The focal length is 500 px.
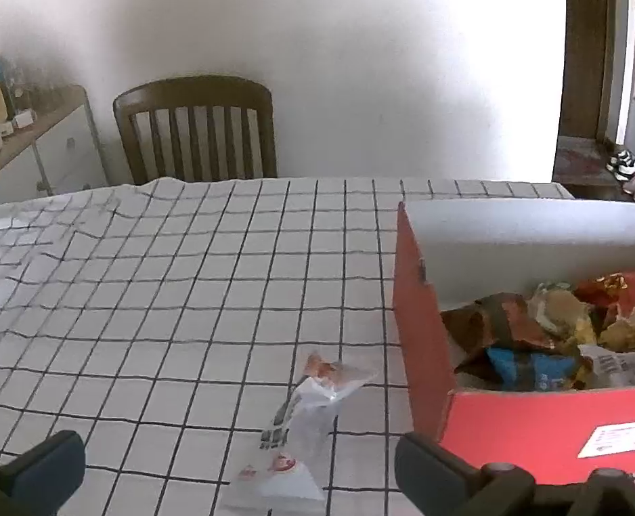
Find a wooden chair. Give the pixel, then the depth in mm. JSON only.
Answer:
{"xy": [195, 128], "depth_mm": 1307}

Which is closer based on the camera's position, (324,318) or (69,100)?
(324,318)

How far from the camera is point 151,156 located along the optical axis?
1.359 meters

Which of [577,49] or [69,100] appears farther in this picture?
[577,49]

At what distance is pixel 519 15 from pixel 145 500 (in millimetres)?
1327

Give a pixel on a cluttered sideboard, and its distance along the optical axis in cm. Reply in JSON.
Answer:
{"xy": [8, 148], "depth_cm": 95.6}

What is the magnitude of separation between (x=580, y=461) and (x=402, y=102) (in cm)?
114.4

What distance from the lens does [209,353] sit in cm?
43.5

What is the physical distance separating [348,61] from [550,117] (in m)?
0.583

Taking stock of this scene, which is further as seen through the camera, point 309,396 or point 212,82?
point 212,82

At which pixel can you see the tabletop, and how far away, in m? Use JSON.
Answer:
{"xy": [184, 291], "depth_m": 0.513}

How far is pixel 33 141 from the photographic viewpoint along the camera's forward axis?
100.5 cm

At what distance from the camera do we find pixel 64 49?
119.3cm

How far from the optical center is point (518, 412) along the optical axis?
0.251m

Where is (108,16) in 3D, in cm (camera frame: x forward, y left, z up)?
(115.0, 52.2, 66.0)

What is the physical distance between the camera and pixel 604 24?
8.199 ft

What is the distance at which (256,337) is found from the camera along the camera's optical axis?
45.2 cm

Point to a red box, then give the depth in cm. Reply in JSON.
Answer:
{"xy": [591, 434], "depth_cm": 26.5}

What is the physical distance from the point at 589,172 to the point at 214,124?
223.0cm

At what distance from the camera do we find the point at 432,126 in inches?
52.15

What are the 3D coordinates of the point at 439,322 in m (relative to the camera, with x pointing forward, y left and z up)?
(0.293, -0.073, -0.037)
